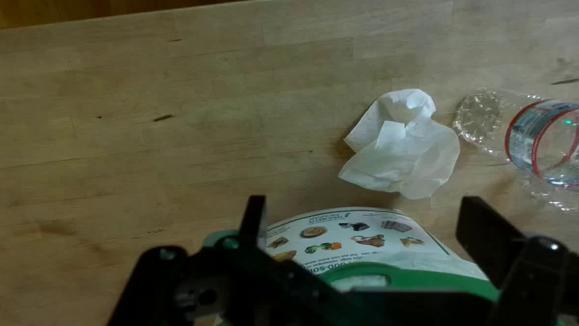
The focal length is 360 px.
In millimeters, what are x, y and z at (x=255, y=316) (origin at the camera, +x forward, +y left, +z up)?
(97, 9, -42)

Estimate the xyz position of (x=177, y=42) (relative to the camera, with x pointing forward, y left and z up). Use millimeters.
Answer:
(367, 113, 122)

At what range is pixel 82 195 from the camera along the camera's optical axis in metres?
0.418

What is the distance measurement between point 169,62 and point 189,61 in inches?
0.79

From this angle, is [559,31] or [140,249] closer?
[559,31]

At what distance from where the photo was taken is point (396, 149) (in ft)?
1.252

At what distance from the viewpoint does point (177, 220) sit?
430 mm

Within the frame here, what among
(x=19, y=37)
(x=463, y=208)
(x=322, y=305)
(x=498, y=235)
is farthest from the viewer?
(x=19, y=37)

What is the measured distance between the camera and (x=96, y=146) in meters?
0.400

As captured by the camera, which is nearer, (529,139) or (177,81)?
(529,139)

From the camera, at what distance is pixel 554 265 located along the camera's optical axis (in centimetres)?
10.3

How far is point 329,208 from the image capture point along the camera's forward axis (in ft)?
1.393

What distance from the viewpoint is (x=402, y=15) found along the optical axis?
0.364 meters

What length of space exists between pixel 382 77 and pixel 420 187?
12.9 cm

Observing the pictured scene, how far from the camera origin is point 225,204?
0.424 meters

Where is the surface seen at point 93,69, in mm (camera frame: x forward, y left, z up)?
(374, 202, 97)

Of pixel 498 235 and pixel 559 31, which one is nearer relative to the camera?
pixel 498 235

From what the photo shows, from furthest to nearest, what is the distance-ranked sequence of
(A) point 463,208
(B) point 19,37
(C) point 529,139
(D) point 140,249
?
(D) point 140,249 > (B) point 19,37 > (C) point 529,139 > (A) point 463,208

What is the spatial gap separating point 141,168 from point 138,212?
0.182 ft

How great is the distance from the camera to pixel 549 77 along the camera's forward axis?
0.386 m

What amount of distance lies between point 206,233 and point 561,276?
390mm

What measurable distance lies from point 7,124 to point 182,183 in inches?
7.57

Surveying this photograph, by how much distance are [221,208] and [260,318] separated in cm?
33.8
